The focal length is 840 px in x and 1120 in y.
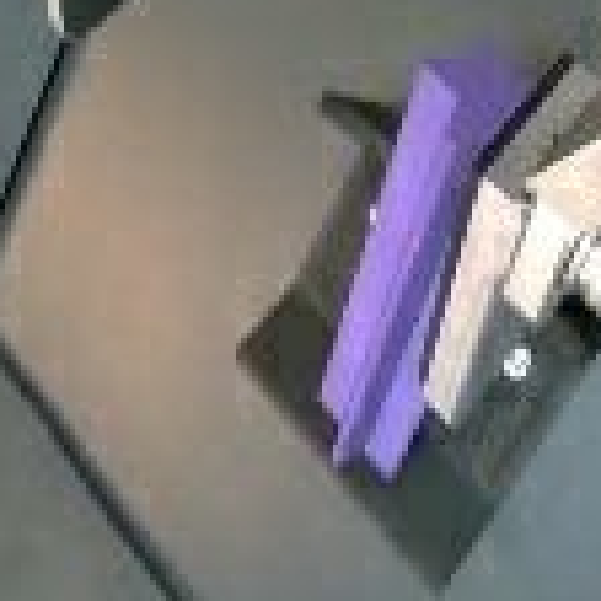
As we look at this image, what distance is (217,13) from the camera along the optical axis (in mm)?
417

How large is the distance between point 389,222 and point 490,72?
55mm

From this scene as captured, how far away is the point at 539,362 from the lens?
1.175 feet

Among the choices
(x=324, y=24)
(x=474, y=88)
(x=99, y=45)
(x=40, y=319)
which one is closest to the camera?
(x=474, y=88)

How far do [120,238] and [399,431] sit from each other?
185 millimetres

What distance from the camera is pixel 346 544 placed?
40.9cm

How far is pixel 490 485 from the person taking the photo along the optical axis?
0.372 m

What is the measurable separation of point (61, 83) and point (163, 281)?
4.16 inches

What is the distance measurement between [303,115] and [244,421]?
11.9 centimetres

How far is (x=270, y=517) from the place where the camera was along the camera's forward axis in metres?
0.426

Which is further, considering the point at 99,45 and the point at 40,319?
the point at 40,319

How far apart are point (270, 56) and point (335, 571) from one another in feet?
0.627

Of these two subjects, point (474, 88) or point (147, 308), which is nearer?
point (474, 88)

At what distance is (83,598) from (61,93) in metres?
0.209

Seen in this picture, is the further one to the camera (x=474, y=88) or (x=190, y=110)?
(x=190, y=110)

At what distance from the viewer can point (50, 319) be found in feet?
1.562

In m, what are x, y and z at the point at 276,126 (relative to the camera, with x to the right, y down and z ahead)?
(-0.012, -0.063, 0.408)

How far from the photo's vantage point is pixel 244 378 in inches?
16.76

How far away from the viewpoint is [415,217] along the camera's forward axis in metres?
0.275

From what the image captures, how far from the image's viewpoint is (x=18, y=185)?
1.573ft

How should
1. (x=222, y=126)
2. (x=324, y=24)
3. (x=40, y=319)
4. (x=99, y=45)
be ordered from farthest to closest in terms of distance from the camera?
(x=40, y=319) > (x=99, y=45) > (x=222, y=126) > (x=324, y=24)

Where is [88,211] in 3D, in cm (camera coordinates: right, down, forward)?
(-11.8, -3.7, 45.9)

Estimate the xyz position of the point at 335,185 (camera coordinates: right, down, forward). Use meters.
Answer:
(0.016, -0.041, 0.398)
